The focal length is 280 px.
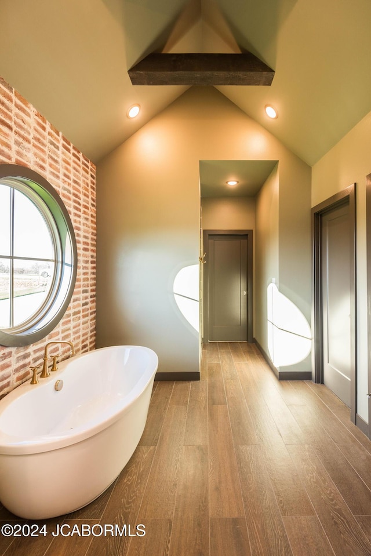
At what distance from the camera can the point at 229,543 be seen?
1.36m

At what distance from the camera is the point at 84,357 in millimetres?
2498

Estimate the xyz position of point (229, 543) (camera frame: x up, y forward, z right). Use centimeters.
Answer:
(-127, 136, 21)

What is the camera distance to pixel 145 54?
8.02 ft

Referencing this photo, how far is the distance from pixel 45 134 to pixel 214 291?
359cm

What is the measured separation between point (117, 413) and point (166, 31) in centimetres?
289

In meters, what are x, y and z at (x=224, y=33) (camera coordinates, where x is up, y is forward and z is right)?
(2.16, 2.52, 0.35)

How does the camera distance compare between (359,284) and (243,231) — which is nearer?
(359,284)

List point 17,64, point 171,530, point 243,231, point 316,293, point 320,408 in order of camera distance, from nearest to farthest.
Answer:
1. point 171,530
2. point 17,64
3. point 320,408
4. point 316,293
5. point 243,231

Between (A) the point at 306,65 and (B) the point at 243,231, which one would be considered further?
(B) the point at 243,231

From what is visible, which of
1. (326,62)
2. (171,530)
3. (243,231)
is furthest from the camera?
(243,231)

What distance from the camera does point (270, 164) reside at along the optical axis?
3525 millimetres

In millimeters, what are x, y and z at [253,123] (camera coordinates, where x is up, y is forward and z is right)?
(1841, 3398, 806)

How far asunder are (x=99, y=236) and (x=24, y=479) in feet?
8.41

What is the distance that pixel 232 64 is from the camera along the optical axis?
2.48 m

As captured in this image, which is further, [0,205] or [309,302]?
[309,302]

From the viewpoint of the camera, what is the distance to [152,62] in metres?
2.47

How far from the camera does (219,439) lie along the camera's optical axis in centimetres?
219

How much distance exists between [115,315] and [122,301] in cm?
19

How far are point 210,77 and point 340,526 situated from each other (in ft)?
10.8

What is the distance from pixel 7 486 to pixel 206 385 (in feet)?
7.28

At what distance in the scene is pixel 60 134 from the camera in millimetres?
2537

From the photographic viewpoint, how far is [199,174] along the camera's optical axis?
362 cm
